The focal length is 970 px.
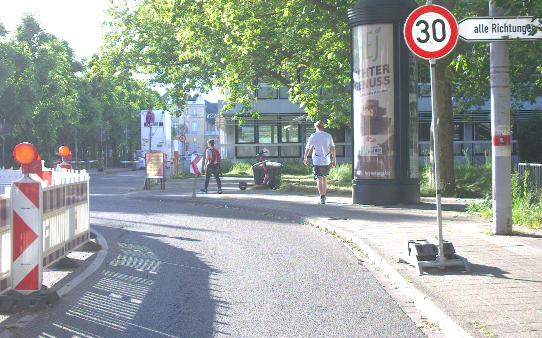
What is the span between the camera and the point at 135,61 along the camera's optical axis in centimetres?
4302

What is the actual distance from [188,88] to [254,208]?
27616 mm

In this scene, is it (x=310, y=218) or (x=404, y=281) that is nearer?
(x=404, y=281)

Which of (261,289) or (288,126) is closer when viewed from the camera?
(261,289)

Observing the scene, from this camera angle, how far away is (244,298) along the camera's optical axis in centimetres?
962

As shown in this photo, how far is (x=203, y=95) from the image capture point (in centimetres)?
4743

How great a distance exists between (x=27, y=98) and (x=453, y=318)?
47.3 m

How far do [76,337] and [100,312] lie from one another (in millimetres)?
352

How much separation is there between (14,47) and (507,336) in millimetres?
50308

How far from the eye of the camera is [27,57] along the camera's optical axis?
54.1 metres

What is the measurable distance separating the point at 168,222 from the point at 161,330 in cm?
1088

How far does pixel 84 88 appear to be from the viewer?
75.4 meters

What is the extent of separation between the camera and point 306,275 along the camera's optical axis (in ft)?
37.0

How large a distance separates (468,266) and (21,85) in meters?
47.0

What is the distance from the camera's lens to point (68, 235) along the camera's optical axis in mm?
11856

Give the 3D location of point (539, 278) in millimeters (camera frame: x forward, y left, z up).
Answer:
(9881, -2760, -1150)

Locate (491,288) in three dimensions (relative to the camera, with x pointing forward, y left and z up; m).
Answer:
(9.25, -2.12, -1.17)

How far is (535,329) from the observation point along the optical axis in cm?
724

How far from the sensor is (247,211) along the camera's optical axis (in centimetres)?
2140

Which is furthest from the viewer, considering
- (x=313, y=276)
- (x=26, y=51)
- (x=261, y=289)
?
(x=26, y=51)

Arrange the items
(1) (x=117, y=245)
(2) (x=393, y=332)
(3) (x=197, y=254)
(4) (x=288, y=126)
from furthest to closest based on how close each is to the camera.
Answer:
(4) (x=288, y=126) → (1) (x=117, y=245) → (3) (x=197, y=254) → (2) (x=393, y=332)

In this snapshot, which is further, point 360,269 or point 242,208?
point 242,208

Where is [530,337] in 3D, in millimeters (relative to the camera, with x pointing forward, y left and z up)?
(6960, -1882, -1228)
